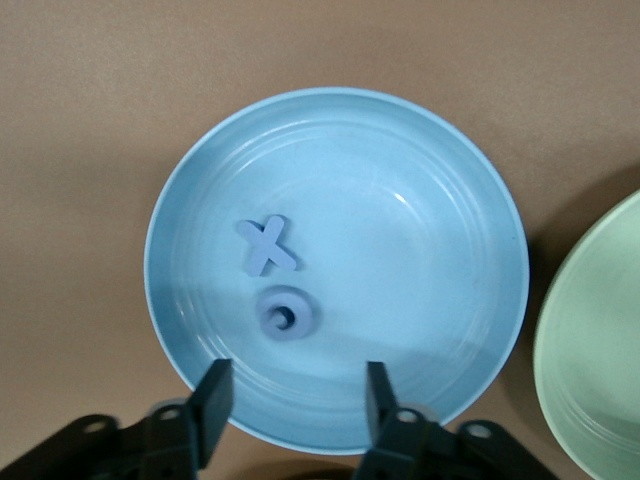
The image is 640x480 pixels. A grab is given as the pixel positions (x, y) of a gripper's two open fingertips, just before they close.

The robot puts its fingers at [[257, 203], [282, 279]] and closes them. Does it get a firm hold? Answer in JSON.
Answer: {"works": true}

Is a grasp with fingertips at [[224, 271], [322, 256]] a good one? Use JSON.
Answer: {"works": true}

